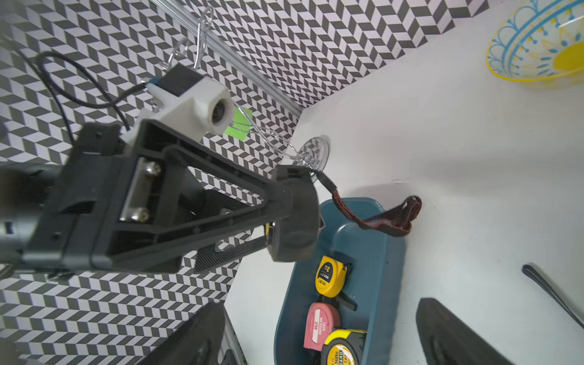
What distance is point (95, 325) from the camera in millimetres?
515

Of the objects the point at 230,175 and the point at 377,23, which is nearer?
the point at 230,175

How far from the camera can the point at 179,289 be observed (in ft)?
2.011

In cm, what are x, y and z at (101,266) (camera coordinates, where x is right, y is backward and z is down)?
(-8.1, -8.1, 2.9)

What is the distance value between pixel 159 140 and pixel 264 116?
2.185ft

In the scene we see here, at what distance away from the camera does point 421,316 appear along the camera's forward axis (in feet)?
0.284

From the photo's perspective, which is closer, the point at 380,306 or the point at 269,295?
the point at 380,306

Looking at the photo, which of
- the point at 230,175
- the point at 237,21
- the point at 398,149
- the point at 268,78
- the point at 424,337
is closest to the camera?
the point at 424,337

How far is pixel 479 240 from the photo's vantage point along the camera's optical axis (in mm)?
213

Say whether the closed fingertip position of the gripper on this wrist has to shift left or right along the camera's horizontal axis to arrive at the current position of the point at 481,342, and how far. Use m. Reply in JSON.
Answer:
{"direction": "right", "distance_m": 0.057}

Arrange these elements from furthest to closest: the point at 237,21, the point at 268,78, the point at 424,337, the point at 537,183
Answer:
the point at 268,78
the point at 237,21
the point at 537,183
the point at 424,337

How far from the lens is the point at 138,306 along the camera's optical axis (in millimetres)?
562

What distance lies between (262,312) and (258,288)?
60mm

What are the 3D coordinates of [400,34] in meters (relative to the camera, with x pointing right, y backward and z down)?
(0.192, -0.411, -0.293)

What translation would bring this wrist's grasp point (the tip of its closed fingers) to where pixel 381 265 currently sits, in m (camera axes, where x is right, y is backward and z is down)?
(0.080, -0.121, 0.024)

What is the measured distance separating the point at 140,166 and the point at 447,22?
0.504 meters

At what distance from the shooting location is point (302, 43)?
0.512 metres

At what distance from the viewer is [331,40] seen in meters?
0.475

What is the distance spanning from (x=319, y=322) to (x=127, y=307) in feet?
1.890

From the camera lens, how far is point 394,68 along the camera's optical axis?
1.450ft

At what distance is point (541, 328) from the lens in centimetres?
16.2

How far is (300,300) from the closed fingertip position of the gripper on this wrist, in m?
0.273

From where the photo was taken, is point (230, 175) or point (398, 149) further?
point (398, 149)

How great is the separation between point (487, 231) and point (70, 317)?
0.842 meters

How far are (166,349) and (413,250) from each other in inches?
10.55

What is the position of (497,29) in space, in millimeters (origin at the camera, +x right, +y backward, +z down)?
(281, -298, -220)

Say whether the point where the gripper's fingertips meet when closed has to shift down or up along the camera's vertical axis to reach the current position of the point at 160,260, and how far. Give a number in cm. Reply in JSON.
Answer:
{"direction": "up", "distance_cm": 2.0}
